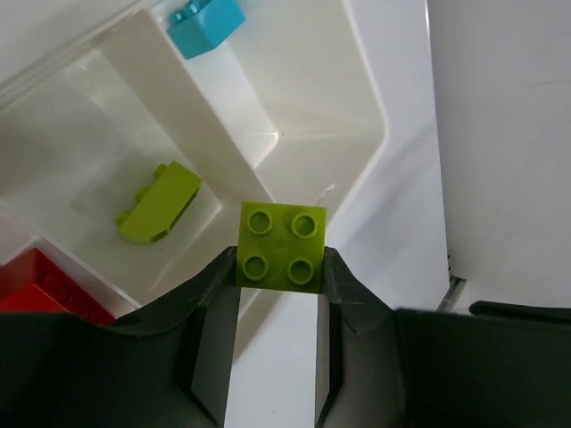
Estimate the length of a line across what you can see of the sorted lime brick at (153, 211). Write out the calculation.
Real span ≈ 4.8 cm
Edges: (131, 240), (188, 168)
Span in the image = sqrt((188 - 131)^2 + (240 - 168)^2) = 92 px
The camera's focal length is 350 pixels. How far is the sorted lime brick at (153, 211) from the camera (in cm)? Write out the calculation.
Distance from the camera = focal length * real span / span in the image = 350 * 4.8 / 92 = 18.3 cm
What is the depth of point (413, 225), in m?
0.50
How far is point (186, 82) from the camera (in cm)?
15.8
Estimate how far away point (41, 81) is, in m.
0.17
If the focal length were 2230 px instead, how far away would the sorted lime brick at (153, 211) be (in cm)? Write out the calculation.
Distance from the camera = focal length * real span / span in the image = 2230 * 4.8 / 92 = 116.3 cm
